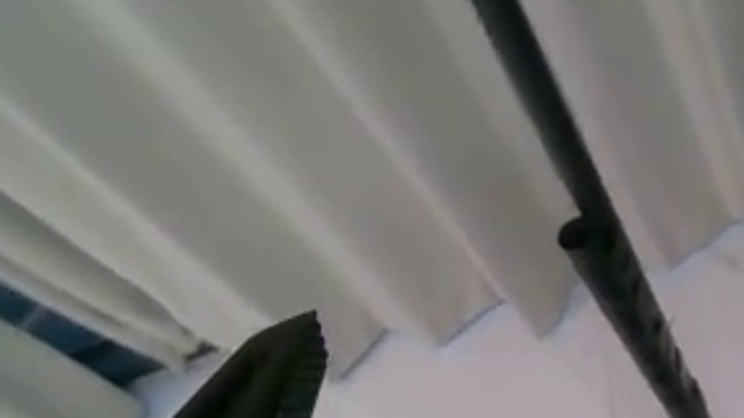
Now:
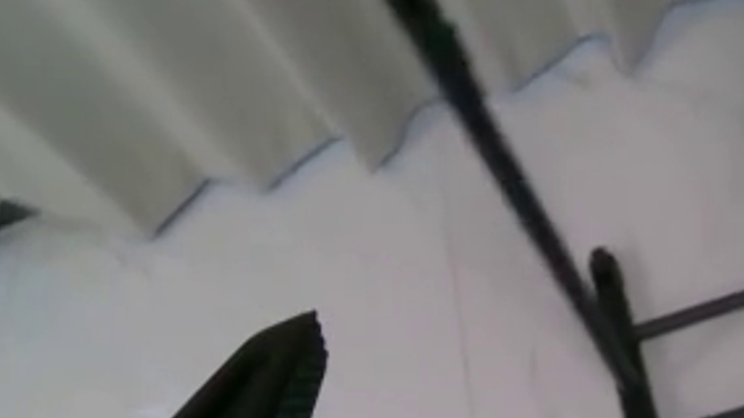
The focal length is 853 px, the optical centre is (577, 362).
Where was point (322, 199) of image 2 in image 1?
[491, 360]
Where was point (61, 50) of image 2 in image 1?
[278, 239]
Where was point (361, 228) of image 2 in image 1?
[529, 393]
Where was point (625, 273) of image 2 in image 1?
out of view
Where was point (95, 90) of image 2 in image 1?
[302, 267]
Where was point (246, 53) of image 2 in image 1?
[435, 238]
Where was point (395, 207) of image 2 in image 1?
[560, 375]
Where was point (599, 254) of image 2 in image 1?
out of view
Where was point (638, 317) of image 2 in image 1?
out of view
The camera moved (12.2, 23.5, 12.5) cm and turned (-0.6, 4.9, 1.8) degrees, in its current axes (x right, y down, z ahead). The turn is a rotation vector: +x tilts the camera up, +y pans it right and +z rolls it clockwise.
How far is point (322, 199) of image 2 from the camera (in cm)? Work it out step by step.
Same point in image 1: (491, 360)
Lens distortion: small
Without the rotation = (491, 360) rotated by (0.6, -4.9, -1.8) degrees = (416, 355)
Parallax in y = 355 − 199 = 156 px
Pixels from centre = 355 − 362 = -7 px
Depth = (focal length × move down − pixels from centre × move ahead) ÷ parallax = (853 × 23.5 − (-7) × 12.5) ÷ 156 = (20045.5 − (-87.5)) ÷ 156 = 20133 ÷ 156 = 129.1 cm
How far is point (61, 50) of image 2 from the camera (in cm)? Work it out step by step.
Same point in image 1: (278, 239)
Lens distortion: too large to triangulate
Depth ≈ 114.2 cm
